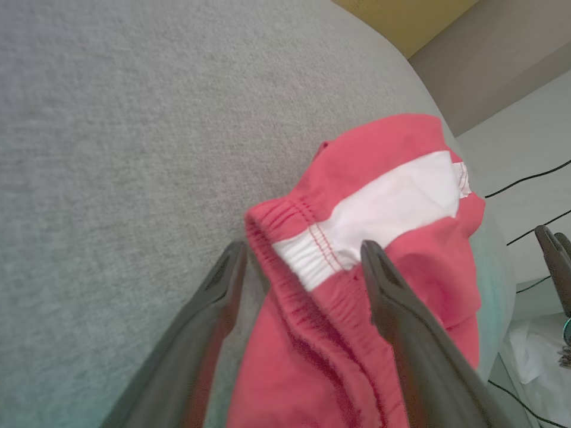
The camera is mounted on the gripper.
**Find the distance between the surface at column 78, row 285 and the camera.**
approximately 8.2 centimeters

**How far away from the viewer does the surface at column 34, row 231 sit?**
approximately 8.1 centimeters

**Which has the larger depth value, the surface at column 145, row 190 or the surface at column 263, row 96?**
the surface at column 263, row 96

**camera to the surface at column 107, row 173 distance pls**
approximately 9.9 centimeters

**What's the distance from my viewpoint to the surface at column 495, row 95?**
approximately 68.9 centimeters

